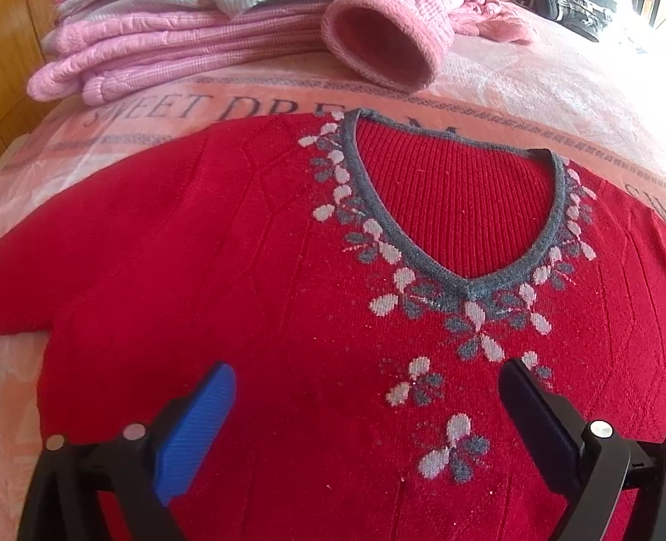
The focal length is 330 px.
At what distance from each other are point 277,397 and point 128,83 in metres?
0.376

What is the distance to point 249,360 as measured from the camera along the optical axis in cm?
14.0

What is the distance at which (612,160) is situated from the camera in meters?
0.227

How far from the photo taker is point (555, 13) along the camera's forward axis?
59.0 cm

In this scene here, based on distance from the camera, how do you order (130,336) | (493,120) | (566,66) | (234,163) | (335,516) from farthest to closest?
(566,66) → (493,120) → (234,163) → (130,336) → (335,516)

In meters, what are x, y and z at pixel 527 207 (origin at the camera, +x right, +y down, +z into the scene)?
(0.127, -0.042, 0.185)

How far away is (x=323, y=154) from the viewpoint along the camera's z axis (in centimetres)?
21.4

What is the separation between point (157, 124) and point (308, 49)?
196 mm

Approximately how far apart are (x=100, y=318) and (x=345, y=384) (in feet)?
0.451

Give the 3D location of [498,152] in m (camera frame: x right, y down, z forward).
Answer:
(0.122, -0.089, 0.212)

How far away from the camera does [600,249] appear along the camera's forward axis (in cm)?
16.1

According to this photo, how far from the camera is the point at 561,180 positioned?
191mm

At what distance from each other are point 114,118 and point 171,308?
0.269m

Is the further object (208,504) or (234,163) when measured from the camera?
(234,163)

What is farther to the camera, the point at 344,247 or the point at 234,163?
the point at 234,163

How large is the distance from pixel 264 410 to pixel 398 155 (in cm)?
17.8

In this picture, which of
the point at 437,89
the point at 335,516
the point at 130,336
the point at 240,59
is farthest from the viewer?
the point at 240,59

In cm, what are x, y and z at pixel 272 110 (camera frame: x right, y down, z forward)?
(-5.4, -13.5, 25.4)

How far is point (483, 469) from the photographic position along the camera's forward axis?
10.8 cm

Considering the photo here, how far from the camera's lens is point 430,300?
0.155 m

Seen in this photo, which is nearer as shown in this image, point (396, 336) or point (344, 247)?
point (396, 336)

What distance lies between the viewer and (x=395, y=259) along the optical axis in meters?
0.169

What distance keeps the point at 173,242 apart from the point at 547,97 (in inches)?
16.08
